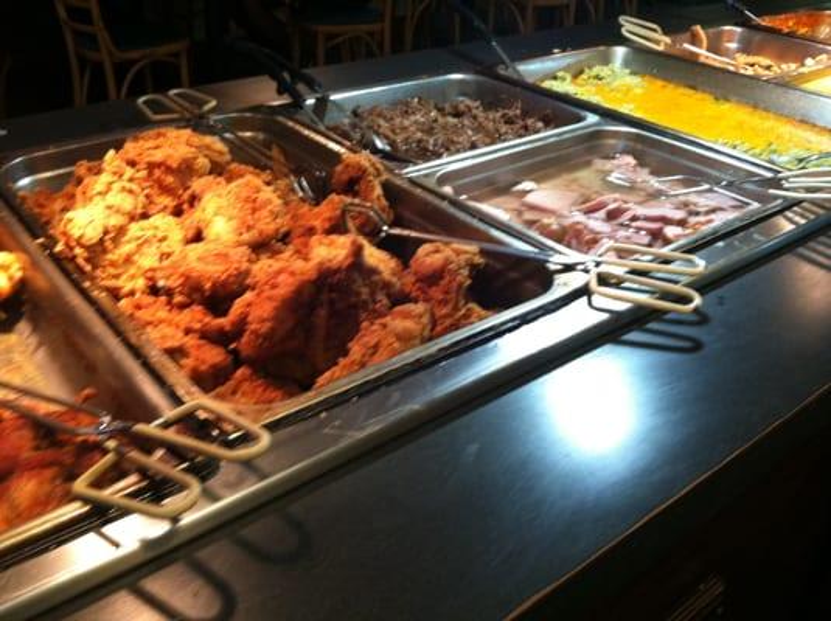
[request] What distance separates the stainless steel serving pan seen at (583, 156) from the serving tong seen at (577, 261)?
[reply] Best guess: 34.6 cm.
[request] If you measured the serving tong seen at (577, 261) with a tape, what would you get along its longest side?
[reply] I'd guess 27.6 cm.
[request] Compute the depth of the serving tong seen at (577, 261) in camera coordinates.
[reply] About 96.3 cm.
